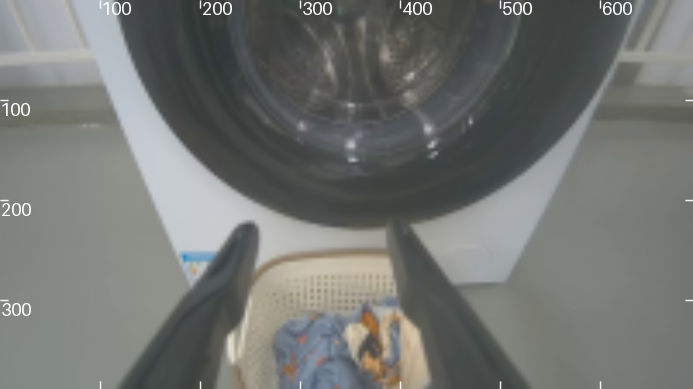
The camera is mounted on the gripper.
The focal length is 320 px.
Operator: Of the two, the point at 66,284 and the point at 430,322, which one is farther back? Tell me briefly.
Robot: The point at 66,284, I'd say.
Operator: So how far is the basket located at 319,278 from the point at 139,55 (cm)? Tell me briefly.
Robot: Around 39.8 cm.
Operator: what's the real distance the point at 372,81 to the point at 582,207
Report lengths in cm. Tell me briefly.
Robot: Looks like 71.5 cm.
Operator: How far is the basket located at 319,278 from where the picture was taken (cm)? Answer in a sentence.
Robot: Its depth is about 54.5 cm.
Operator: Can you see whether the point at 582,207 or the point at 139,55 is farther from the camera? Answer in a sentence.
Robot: The point at 582,207 sits farther back.
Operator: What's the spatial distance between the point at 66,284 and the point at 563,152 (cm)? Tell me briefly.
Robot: approx 86.5 cm
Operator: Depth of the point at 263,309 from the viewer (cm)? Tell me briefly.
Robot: 50.2 cm, roughly.
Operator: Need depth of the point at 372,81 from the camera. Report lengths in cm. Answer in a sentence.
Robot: I'd estimate 41.1 cm.
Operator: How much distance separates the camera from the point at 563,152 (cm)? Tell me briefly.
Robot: Roughly 43.9 cm from the viewpoint.
